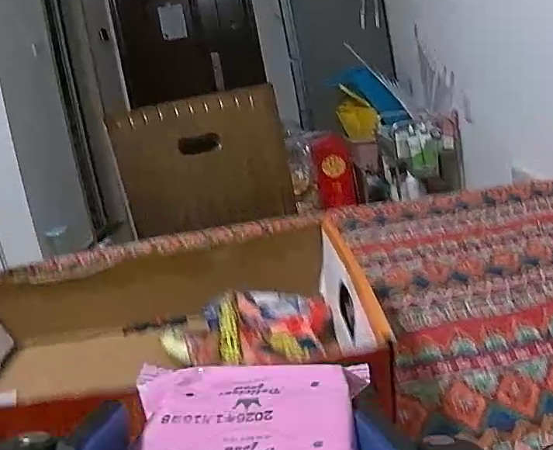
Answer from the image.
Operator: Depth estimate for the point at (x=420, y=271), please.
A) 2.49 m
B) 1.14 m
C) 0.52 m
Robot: C
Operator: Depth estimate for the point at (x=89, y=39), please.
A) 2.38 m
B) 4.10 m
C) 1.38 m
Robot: B
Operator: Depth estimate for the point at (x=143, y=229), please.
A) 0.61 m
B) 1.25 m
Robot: B
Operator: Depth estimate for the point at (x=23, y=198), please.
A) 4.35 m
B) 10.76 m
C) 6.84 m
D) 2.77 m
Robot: D
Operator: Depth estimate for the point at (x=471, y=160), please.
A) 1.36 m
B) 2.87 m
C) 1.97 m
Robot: C
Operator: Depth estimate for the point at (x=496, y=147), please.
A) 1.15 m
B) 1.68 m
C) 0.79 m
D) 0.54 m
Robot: B
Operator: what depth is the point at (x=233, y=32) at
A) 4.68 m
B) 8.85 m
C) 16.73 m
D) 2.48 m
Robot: A
